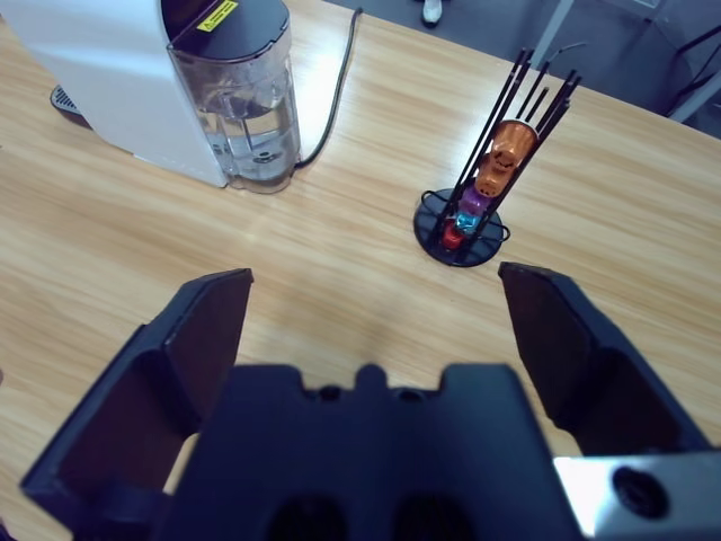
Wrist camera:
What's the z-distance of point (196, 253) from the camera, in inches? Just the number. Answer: 15
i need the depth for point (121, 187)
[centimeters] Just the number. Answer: 39
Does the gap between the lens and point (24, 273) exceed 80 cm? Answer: No
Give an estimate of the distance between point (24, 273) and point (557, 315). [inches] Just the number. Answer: 19
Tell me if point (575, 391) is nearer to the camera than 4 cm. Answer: No
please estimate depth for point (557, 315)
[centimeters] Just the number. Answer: 9
